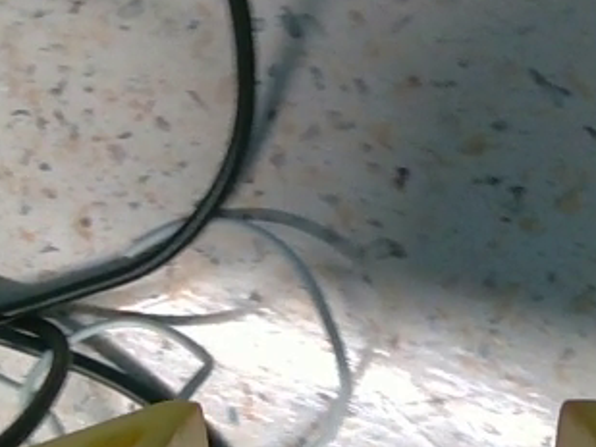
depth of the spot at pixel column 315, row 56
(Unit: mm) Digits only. 115
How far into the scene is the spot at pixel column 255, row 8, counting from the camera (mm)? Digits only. 116
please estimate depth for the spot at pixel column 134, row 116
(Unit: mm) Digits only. 127
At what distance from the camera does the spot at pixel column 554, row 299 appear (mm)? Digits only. 114
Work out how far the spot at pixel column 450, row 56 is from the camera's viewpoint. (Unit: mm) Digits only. 109
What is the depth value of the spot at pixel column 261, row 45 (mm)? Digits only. 118
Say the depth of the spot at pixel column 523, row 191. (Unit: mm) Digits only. 111
